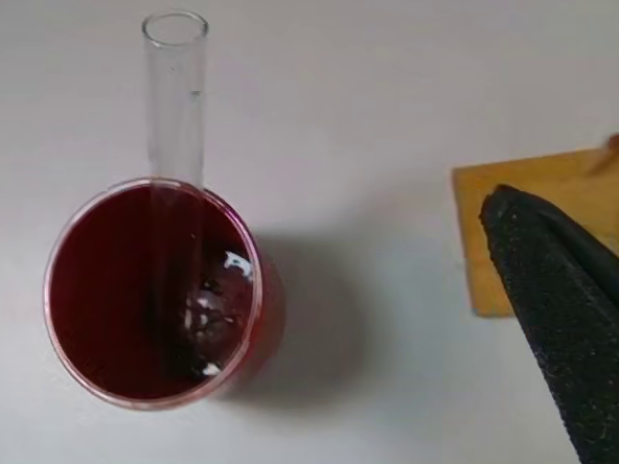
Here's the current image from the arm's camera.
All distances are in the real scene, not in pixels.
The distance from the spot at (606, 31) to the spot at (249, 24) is 0.16 meters.
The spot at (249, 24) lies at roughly 0.36 meters from the camera.
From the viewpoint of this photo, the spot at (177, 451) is 0.31 meters away.
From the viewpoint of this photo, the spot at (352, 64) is 0.34 meters away.
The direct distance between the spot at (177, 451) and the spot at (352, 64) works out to 0.21 meters.
